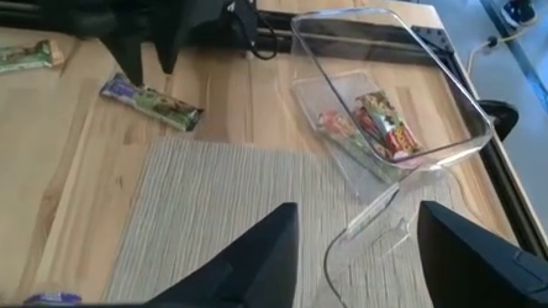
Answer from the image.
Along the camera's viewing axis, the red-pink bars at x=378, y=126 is 19.0 inches out.
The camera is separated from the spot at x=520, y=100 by 76.0 inches.
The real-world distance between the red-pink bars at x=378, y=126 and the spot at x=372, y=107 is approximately 1.1 inches.
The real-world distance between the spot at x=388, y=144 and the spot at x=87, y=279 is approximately 13.2 inches.
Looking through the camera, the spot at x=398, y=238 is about 16.7 inches away.
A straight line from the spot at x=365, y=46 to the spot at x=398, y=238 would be 12.4 inches long.
